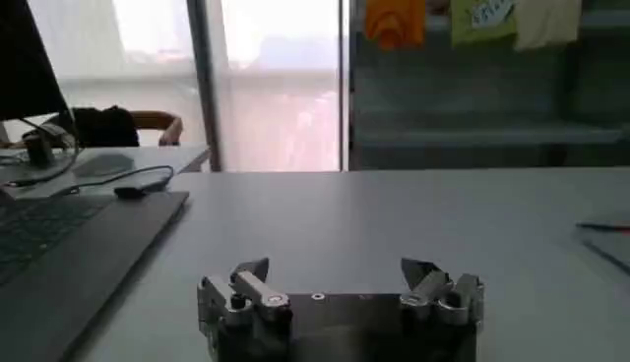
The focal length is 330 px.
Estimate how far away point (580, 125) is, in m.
1.192
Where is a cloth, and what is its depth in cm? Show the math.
Pixel: (397, 17)
Endpoints: (365, 25), (424, 25)
Span in the image = 424 - 365 = 59 px
Actual span ≈ 17.8 cm
Depth = focal length * actual span / span in the image = 330 * 17.8 / 59 = 99.6 cm
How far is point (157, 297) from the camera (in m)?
0.285
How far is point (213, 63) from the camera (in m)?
1.634
